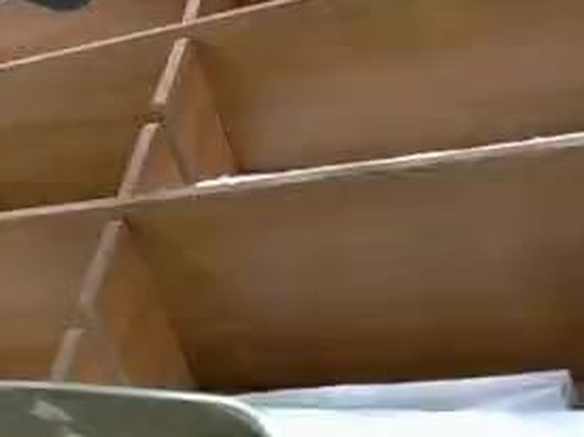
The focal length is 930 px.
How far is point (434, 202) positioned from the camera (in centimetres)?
17.1

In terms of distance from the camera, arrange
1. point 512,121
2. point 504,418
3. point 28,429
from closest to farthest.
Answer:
1. point 28,429
2. point 504,418
3. point 512,121

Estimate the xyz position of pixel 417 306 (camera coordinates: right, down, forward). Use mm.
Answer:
(24, 17, 184)

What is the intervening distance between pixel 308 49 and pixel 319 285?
5.7cm

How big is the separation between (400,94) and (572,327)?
0.066 metres

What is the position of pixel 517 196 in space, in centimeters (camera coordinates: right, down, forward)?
(3.9, -0.4, 16.6)

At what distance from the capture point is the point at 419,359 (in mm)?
192

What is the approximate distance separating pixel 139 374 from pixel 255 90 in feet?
0.241

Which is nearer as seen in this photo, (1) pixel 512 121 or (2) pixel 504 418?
(2) pixel 504 418

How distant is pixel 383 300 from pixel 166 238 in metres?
0.046

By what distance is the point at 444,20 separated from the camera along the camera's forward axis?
20.1cm

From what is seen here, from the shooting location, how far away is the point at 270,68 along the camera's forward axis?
21.7 centimetres

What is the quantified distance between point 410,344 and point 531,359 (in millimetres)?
23

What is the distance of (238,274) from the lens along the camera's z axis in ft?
0.627

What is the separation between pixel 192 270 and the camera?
194 millimetres

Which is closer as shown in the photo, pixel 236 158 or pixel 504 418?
pixel 504 418

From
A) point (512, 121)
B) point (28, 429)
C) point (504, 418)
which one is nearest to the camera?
point (28, 429)

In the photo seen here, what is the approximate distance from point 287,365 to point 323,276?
2.7 centimetres

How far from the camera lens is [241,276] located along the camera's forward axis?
0.626ft

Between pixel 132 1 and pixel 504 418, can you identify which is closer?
pixel 504 418

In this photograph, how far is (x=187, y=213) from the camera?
0.609 feet

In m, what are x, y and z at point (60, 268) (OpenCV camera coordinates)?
(-0.053, 0.011, 0.206)

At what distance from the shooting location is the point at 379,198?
0.567 feet
